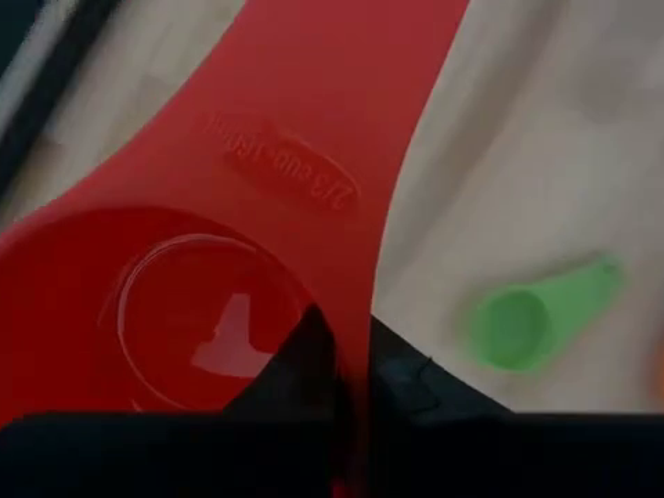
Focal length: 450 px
Which is nearest the camera out of pixel (374,252) and pixel (11,103)?
Answer: pixel (374,252)
what depth is pixel (147,311) at
Give it in cm.
Answer: approximately 13.0 cm
Pixel (577,154) farther than pixel (49,354) by, in cm?
Answer: approximately 22.5 cm
From where this photo was taken, how far away is pixel (22,87), in cm?
Answer: approximately 28.7 cm
Can you tell how far pixel (349,331) is from the camera, in cm?
Answer: approximately 8.5 cm
Next, the distance between pixel (577,154) and pixel (374,252). Give it in cm.
Answer: approximately 31.1 cm
